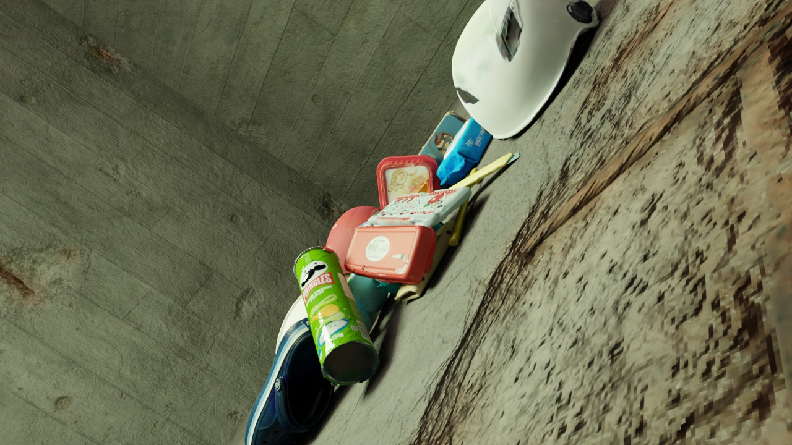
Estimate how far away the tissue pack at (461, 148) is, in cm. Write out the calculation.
Edges: (478, 123), (441, 187)
True size across the line of sight ≈ 13.3 cm
Size in pixels = sqrt((478 - 441)^2 + (187 - 123)^2) = 74 px
Focal length ≈ 570 px
Depth = focal length * true size / size in pixels = 570 * 13.3 / 74 = 102.4 cm
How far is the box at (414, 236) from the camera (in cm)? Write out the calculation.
Edges: (346, 270), (470, 188)
True size across the line of sight ≈ 20.6 cm
Size in pixels = sqrt((470 - 346)^2 + (270 - 188)^2) = 149 px
Depth = focal length * true size / size in pixels = 570 * 20.6 / 149 = 78.8 cm
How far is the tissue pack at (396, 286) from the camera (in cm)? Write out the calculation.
Edges: (376, 286), (444, 225)
True size across the line of sight ≈ 14.0 cm
Size in pixels = sqrt((444 - 376)^2 + (286 - 225)^2) = 91 px
Depth = focal length * true size / size in pixels = 570 * 14.0 / 91 = 87.7 cm
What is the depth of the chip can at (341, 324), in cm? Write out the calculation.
Edges: (317, 246), (355, 383)
True size across the line of sight ≈ 19.2 cm
Size in pixels = sqrt((355 - 317)^2 + (383 - 246)^2) = 142 px
Depth = focal length * true size / size in pixels = 570 * 19.2 / 142 = 77.1 cm
